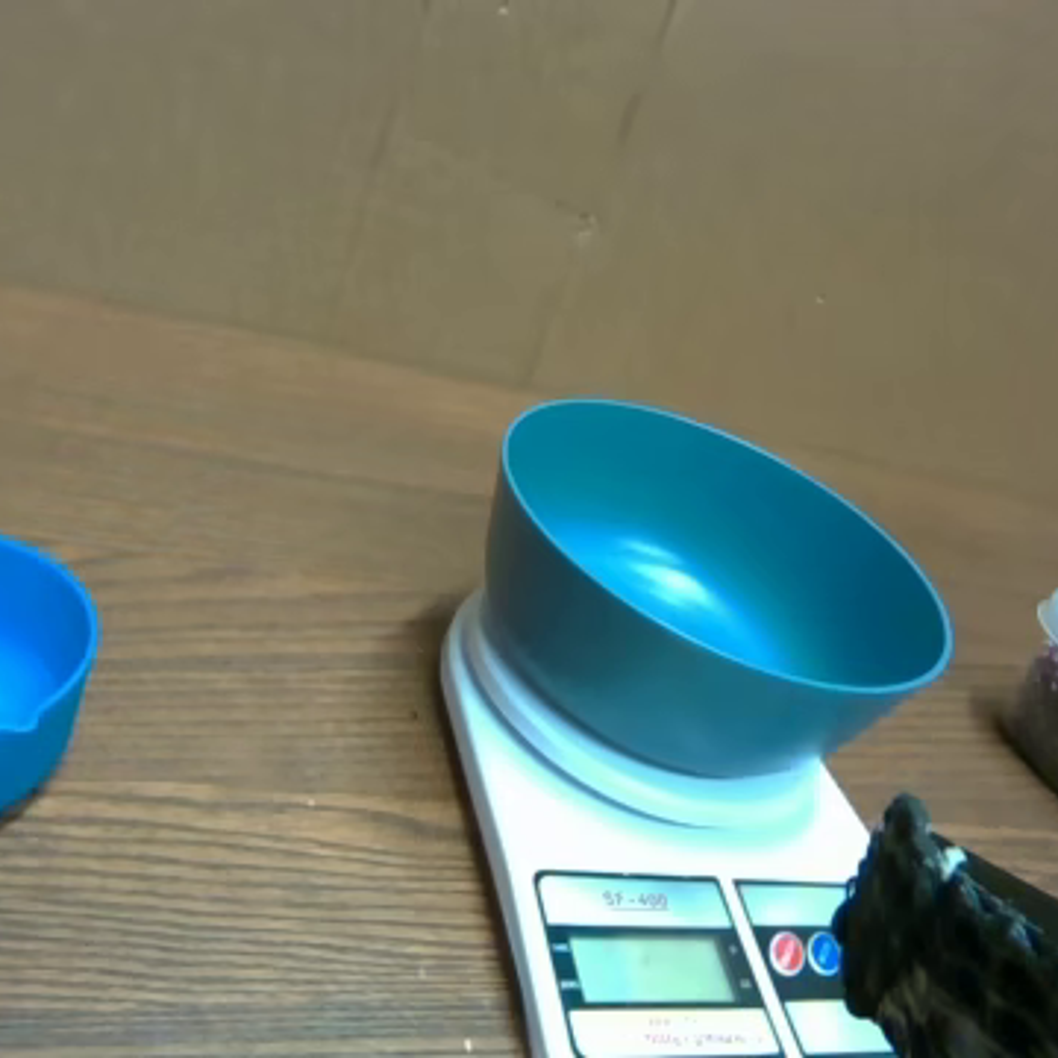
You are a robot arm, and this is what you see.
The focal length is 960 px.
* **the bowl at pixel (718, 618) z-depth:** 408 mm
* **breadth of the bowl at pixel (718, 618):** 134 mm
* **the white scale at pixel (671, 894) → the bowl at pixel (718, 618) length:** 143 mm
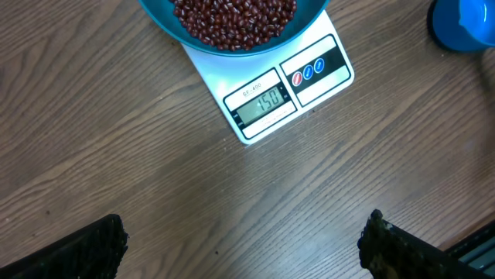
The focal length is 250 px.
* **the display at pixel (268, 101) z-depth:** 286 mm
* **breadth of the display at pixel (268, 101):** 21 mm
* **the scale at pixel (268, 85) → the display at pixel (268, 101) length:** 17 mm
